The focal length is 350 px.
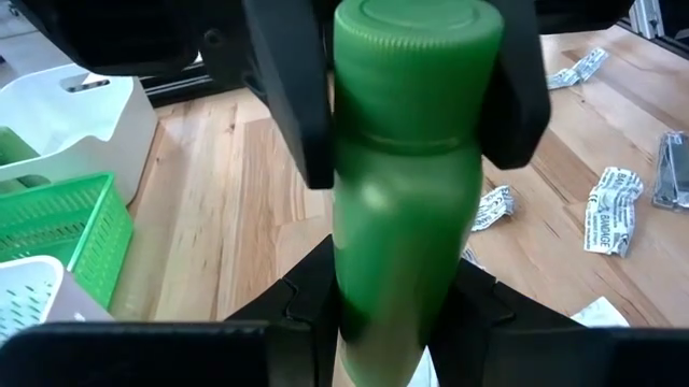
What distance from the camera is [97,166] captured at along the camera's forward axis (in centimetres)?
29.8

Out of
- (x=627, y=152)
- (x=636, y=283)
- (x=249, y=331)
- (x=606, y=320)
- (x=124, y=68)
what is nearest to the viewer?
(x=249, y=331)

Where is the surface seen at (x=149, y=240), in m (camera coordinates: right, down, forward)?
(-0.172, 0.038, 0.302)

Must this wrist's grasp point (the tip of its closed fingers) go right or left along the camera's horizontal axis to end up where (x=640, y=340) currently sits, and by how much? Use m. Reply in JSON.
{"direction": "right", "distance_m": 0.019}

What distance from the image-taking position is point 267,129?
1.294 ft

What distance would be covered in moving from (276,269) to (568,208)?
0.226 m

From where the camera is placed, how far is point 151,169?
37.4 cm

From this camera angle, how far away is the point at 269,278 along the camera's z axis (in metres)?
0.258

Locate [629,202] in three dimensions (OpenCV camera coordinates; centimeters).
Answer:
(20.3, 0.5, 24.8)

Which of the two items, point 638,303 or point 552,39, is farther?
point 552,39

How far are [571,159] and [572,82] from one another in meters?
0.124

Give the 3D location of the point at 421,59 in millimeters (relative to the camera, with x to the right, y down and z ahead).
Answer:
(9, -17, 44)

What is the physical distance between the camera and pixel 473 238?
0.257 m

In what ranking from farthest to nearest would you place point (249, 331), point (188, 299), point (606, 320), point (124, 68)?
point (188, 299) > point (606, 320) > point (124, 68) > point (249, 331)

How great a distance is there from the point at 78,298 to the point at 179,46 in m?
0.151

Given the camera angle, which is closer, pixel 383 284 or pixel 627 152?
pixel 383 284

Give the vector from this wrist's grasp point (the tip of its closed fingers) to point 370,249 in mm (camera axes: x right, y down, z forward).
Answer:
(-6, -10, -49)

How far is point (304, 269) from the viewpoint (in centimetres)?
8.0

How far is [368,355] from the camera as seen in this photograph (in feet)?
0.270

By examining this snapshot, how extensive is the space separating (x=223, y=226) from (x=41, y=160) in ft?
0.489

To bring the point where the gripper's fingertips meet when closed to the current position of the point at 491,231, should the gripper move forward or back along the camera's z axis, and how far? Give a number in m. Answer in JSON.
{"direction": "forward", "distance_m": 0.148}

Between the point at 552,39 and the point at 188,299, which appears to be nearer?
the point at 188,299

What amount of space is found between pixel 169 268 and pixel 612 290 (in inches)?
12.37

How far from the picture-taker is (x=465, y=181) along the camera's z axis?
0.054 metres

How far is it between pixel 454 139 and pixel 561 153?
0.303 metres

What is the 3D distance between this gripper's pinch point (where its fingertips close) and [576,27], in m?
0.104

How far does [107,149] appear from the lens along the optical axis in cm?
31.0
